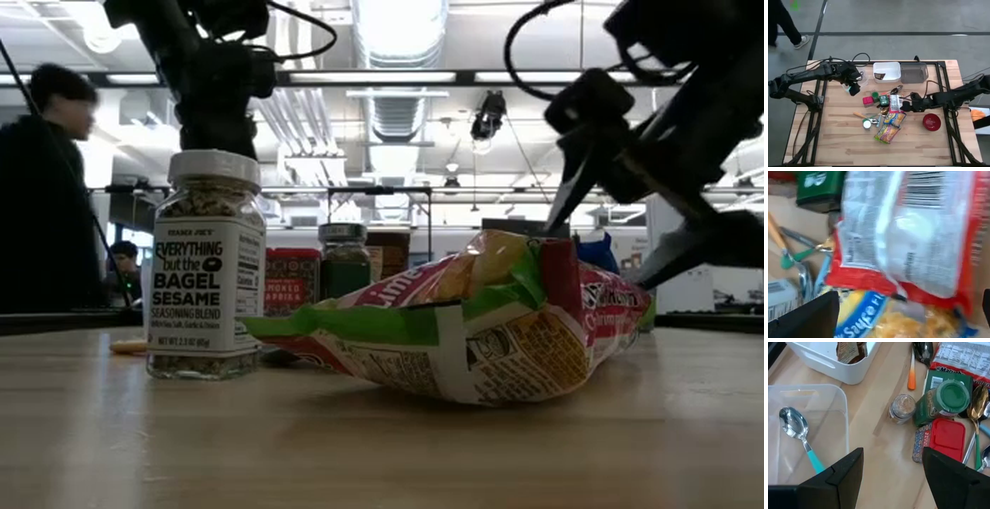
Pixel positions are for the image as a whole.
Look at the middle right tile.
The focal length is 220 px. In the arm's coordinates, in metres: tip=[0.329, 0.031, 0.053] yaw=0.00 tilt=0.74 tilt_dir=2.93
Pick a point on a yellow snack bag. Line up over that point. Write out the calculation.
Yellow snack bag: pixel (890, 336)
Spot straight below the gripper: (935, 293)
Offset right in the image: about -0.033 m
Offset up in the image: about -0.039 m
Image right, in the arm's axes = (cos(yaw), sin(yaw)) = (cos(0.00), sin(0.00)) = (1.000, 0.000)
Image up, in the arm's axes = (-sin(yaw), cos(yaw)) = (0.000, 1.000)
Move = offset right * image right + offset up * image up = -0.033 * (1.000, 0.000) + (-0.039) * (0.000, 1.000) = (-0.033, -0.039) m
Target = tip + move = (0.329, 0.031) + (-0.033, -0.039) = (0.296, -0.008) m
Length of the move = sqrt((-0.033)^2 + (-0.039)^2) = 0.051 m
Lined up before the move (within 0.02 m)? 0.051 >= 0.02, so no
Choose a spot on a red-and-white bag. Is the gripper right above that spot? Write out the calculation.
Red-and-white bag: pixel (917, 220)
Spot straight below the gripper: (935, 293)
Offset right in the image: about -0.009 m
Offset up in the image: about 0.040 m
Image right, in the arm's axes = (cos(yaw), sin(yaw)) = (cos(0.00), sin(0.00)) = (1.000, 0.000)
Image up, in the arm's axes = (-sin(yaw), cos(yaw)) = (0.000, 1.000)
Move = offset right * image right + offset up * image up = -0.009 * (1.000, 0.000) + 0.040 * (0.000, 1.000) = (-0.009, 0.040) m
Target = tip + move = (0.329, 0.031) + (-0.009, 0.040) = (0.320, 0.071) m
Length of the move = sqrt((-0.009)^2 + 0.040^2) = 0.041 m
Lined up (within 0.02 m)? 0.041 >= 0.02, so no
